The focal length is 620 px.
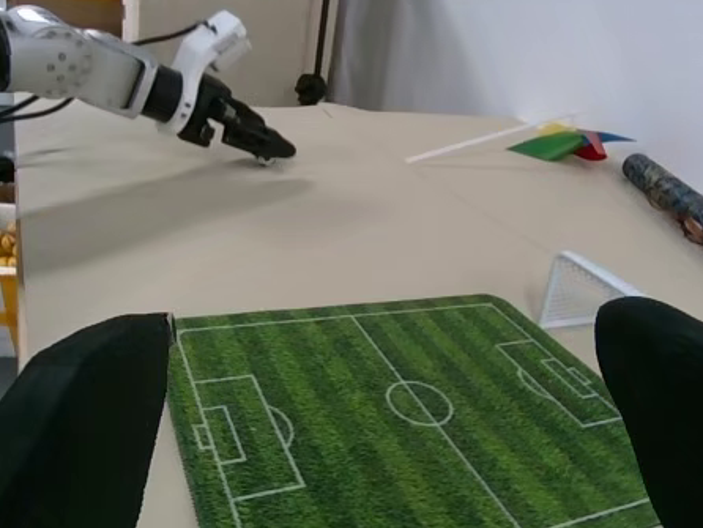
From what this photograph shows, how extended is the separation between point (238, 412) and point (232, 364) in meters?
0.04

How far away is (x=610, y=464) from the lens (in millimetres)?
292

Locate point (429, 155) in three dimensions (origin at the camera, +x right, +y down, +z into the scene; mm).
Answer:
(99, -138, 794)

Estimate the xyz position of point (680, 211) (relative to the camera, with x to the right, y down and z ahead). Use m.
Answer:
(0.357, -0.057, 0.670)

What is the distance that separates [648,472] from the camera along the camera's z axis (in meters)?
0.09

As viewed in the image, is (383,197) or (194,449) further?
(383,197)

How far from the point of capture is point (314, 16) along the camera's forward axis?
1.42m

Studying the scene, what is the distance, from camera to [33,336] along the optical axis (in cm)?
32.7

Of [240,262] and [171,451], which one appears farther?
[240,262]

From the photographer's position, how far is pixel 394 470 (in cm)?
26.8

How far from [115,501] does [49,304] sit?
0.31 meters

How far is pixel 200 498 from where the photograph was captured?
0.787 feet

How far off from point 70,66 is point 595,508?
1.597 ft

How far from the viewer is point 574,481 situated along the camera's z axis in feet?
0.91

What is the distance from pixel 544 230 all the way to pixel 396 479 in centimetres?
39.8

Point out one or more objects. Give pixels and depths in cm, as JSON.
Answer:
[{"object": "mat", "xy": [388, 440], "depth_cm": 28.7}]

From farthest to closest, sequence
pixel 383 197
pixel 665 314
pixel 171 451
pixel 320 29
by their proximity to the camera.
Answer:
pixel 320 29 > pixel 383 197 > pixel 171 451 > pixel 665 314

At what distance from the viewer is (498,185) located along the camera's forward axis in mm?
722
